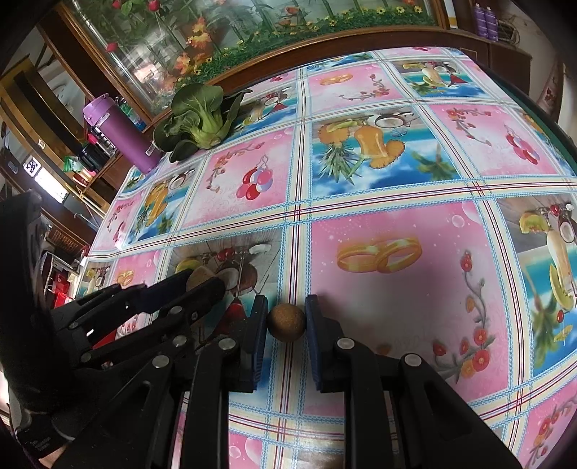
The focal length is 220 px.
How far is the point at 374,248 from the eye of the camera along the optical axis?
0.13 meters

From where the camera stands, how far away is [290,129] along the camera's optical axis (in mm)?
236

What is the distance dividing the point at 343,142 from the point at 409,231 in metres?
0.11

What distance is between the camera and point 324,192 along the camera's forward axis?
0.546 feet

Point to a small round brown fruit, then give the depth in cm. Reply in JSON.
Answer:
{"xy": [287, 322], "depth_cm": 10.8}

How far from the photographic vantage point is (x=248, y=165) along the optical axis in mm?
230

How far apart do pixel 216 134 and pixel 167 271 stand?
0.654 ft

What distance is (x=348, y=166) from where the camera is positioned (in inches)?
6.76

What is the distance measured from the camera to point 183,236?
0.21 metres

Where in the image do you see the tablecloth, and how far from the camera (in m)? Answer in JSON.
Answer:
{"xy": [397, 224], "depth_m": 0.130}

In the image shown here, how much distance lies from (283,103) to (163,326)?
12.76 inches

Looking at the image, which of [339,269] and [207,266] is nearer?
[339,269]

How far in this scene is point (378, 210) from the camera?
0.14m

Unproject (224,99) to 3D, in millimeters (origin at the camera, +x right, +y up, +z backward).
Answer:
(-92, 217, -272)

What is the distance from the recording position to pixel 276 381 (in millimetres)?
111

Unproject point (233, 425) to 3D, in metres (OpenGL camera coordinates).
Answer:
(-0.033, -0.114, -0.102)

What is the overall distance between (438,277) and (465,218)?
0.05 meters

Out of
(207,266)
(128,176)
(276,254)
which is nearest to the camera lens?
(276,254)
